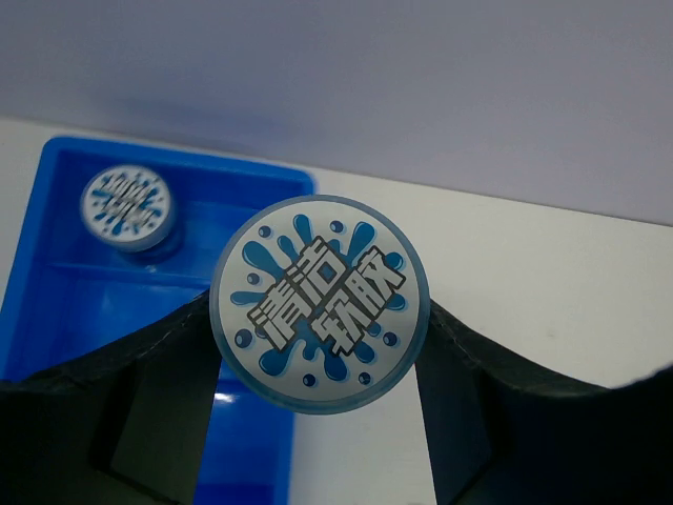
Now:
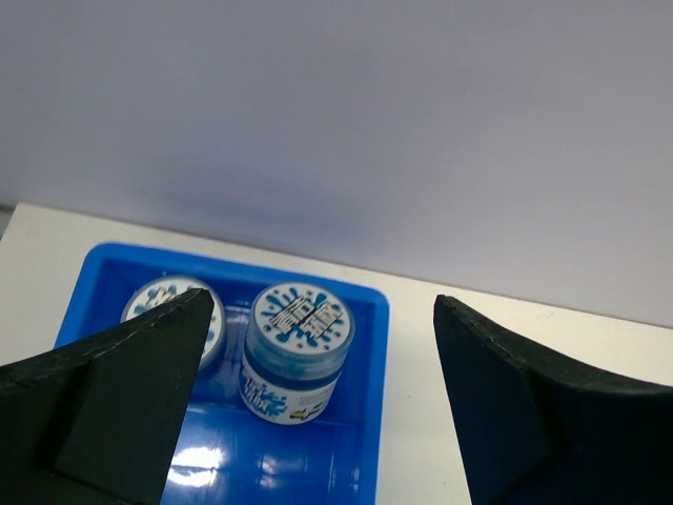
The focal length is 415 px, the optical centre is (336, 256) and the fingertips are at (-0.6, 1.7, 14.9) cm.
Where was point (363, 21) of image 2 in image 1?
out of view
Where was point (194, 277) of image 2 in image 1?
[144, 164]
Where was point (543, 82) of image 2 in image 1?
out of view
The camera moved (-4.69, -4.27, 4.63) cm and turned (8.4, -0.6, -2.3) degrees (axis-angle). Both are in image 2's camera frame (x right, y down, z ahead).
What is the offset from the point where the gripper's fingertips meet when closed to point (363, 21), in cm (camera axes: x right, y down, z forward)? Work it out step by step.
Match in image 1: out of view, so can't triangulate
Depth ≈ 17.0 cm
Right of the camera = (x - centre x) × depth / focal length = (363 - 336) × 17.0 / 415 = 1.1 cm
Down from the camera = (y - centre y) × depth / focal length = (21 - 256) × 17.0 / 415 = -9.6 cm
Offset = (right, down, depth) - fingertips = (1.1, -9.6, 17.0) - (-0.6, 1.7, 14.9) = (1.7, -11.3, 2.1) cm
Would closing now pinch that exact spot? no
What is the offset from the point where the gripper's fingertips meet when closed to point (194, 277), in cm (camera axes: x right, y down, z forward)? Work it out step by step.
Match in image 1: (144, 164)
Lens distortion: small
Corrected for the turn = (144, 164) rotated by (-8.4, 0.6, 2.3) degrees = (156, 219)
Disparity in y = 219 - 277 = -58 px
Pixels from centre = 219 - 256 = -37 px
Depth = (focal length × move down - pixels from centre × move ahead) / disparity = (415 × (-4.27) - (-37) × 4.63) / (-58) = (-1772.05 - (-171.31)) / (-58) = -1600.74 / (-58) = 27.6 cm
Right of the camera = (x - centre x) × depth / focal length = (194 - 336) × 27.6 / 415 = -9.4 cm
Down from the camera = (y - centre y) × depth / focal length = (277 - 256) × 27.6 / 415 = 1.4 cm
Offset = (right, down, depth) - fingertips = (-9.4, 1.4, 27.6) - (-0.6, 1.7, 14.9) = (-8.8, -0.3, 12.7) cm
Would closing now pinch that exact spot? no
